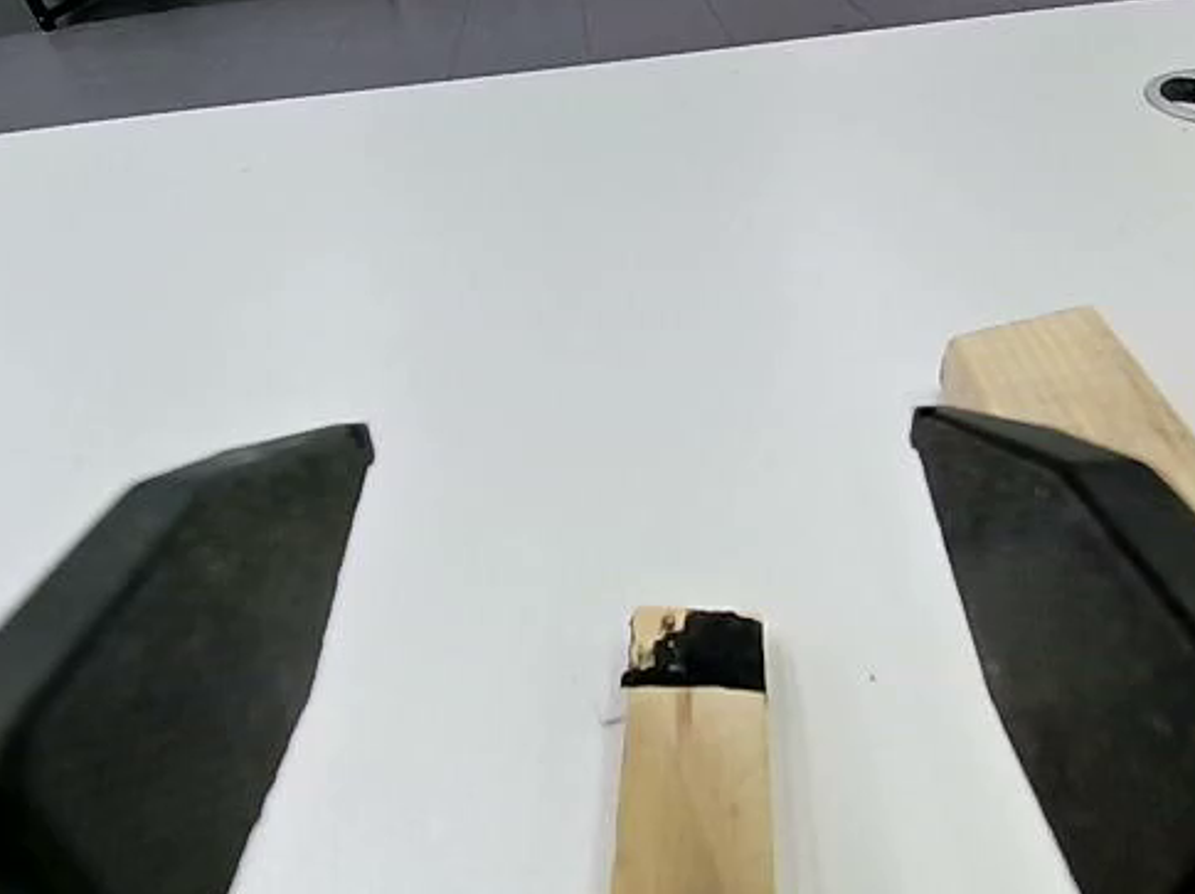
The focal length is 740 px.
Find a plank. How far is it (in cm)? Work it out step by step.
Position in the image: (696, 855)
Edge pixels: (622, 784), (767, 784)
Apparent size = 767 - 622 = 145 px
Physical size ≈ 2.8 cm
Depth = focal length · physical size / apparent size = 740 · 2.8 / 145 = 14.3 cm
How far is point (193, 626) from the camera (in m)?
0.063
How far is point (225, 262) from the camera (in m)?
0.340
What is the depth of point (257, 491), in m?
0.074
